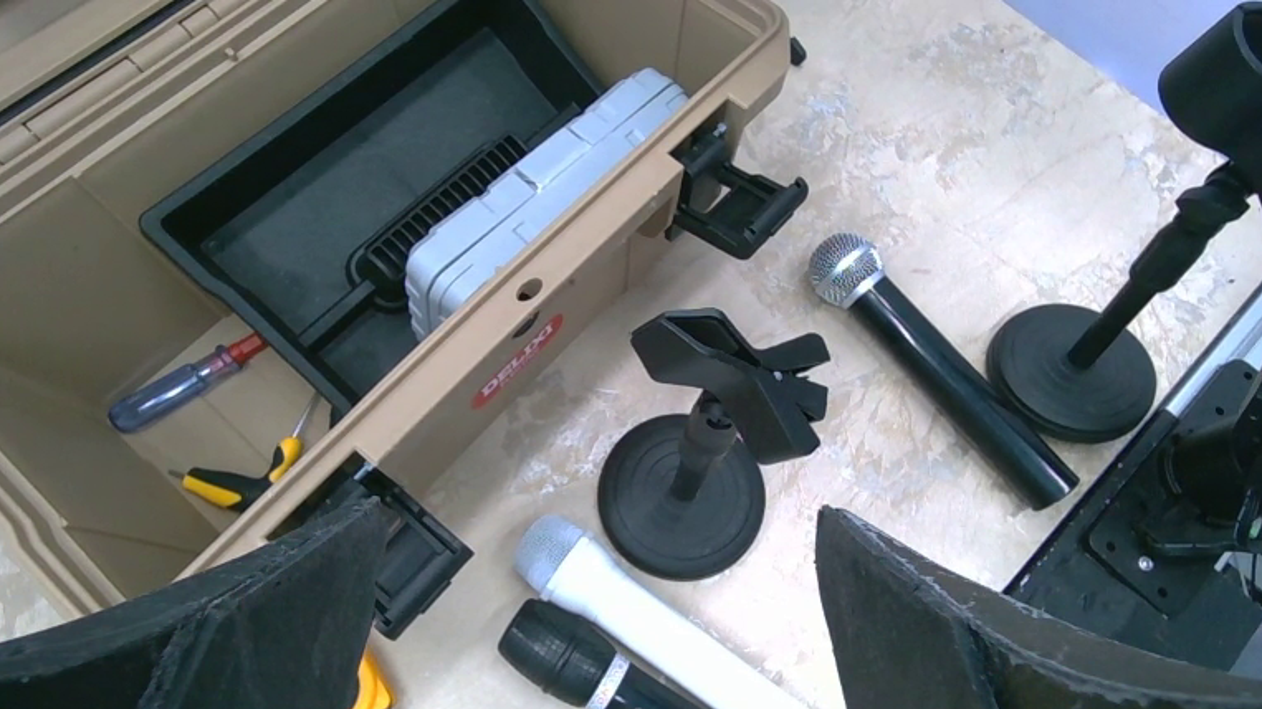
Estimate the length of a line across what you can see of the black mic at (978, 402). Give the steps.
True size ≈ 23.0 cm
Edges: (820, 244), (1068, 492)
Size in pixels = √((1068 - 820)² + (492 - 244)²) = 351 px
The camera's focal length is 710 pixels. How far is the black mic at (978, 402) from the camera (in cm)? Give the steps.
Depth = focal length · true size / size in pixels = 710 · 23.0 / 351 = 46.5 cm
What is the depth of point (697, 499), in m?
0.461
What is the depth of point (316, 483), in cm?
29.4
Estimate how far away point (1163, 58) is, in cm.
60.2
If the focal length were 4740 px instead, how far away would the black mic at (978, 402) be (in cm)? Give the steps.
Depth = focal length · true size / size in pixels = 4740 · 23.0 / 351 = 310.6 cm
